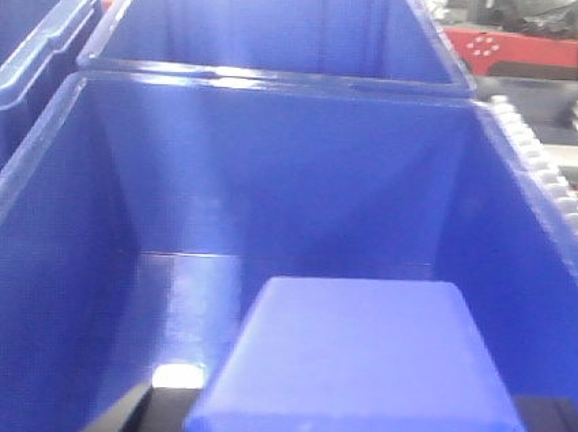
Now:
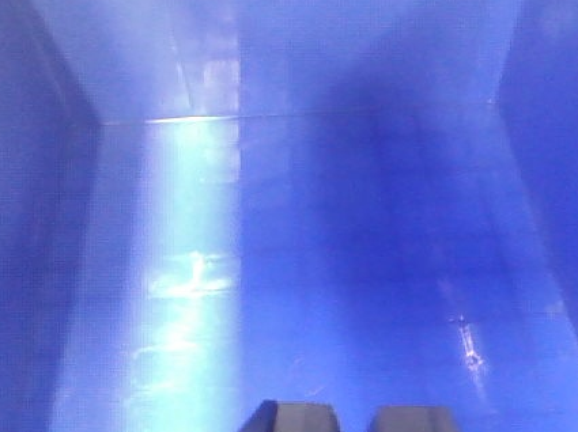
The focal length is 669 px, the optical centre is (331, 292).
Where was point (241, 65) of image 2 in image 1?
[251, 220]
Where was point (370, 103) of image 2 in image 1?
[341, 257]
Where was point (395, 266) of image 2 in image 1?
hidden
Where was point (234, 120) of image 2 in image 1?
[240, 258]
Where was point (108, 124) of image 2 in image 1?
[146, 254]
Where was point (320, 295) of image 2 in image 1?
hidden
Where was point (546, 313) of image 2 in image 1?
hidden
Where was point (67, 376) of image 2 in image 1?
[97, 414]
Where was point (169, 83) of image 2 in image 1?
[197, 228]
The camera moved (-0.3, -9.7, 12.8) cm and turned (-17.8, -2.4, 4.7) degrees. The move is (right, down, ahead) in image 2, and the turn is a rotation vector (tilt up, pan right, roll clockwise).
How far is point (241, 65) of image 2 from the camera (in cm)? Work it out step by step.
Same point in image 1: (251, 220)
Lens distortion: small
Without the rotation = (251, 220) rotated by (17.8, 2.4, -4.7) degrees = (259, 3)
Shift in y = 3 - 65 = -62 px
Pixels from centre = 3 - 292 = -289 px
Depth = (focal length · move down - pixels from centre · move ahead) / shift = (669 · (-9.7) - (-289) · 12.8) / (-62) = (-6489.3 - (-3699.2)) / (-62) = -2790.1 / (-62) = 45.0 cm
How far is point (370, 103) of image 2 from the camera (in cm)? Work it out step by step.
Same point in image 1: (341, 257)
Lens distortion: small
Without the rotation = (341, 257) rotated by (17.8, 2.4, -4.7) degrees = (359, 36)
Shift in y = 36 - 103 = -67 px
Pixels from centre = 36 - 292 = -256 px
Depth = (focal length · move down - pixels from centre · move ahead) / shift = (669 · (-9.7) - (-256) · 12.8) / (-67) = (-6489.3 - (-3276.8)) / (-67) = -3212.5 / (-67) = 47.9 cm
